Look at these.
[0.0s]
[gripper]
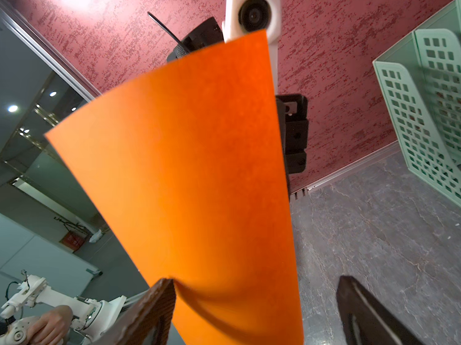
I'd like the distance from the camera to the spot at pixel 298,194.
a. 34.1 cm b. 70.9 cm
b. 70.9 cm
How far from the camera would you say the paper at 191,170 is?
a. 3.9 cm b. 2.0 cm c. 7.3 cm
c. 7.3 cm
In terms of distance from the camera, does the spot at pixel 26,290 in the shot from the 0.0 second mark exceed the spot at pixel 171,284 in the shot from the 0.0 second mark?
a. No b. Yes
b. Yes
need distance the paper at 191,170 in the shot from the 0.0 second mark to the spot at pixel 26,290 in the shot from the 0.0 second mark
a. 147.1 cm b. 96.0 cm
b. 96.0 cm
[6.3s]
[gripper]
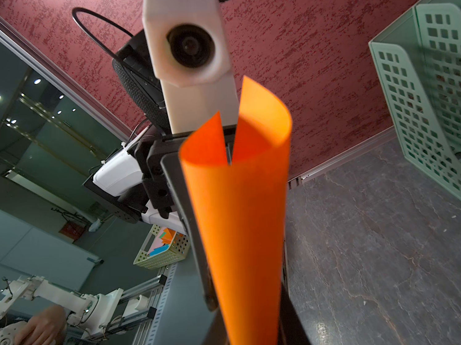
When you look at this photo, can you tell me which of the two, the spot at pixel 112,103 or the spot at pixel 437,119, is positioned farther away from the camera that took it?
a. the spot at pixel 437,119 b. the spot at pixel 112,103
b. the spot at pixel 112,103
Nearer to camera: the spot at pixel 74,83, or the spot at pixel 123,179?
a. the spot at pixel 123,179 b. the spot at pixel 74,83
a. the spot at pixel 123,179
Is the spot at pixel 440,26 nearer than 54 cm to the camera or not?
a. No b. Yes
b. Yes
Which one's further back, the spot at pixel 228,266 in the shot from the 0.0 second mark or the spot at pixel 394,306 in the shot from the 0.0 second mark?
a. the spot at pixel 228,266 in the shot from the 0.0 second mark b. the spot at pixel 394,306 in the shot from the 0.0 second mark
b. the spot at pixel 394,306 in the shot from the 0.0 second mark
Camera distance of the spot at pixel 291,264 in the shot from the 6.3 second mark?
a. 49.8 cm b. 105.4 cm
a. 49.8 cm
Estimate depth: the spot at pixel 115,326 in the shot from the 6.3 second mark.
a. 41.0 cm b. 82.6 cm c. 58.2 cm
b. 82.6 cm
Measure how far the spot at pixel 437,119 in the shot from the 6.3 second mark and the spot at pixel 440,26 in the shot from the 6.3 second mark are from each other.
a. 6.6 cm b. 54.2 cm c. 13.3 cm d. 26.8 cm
c. 13.3 cm
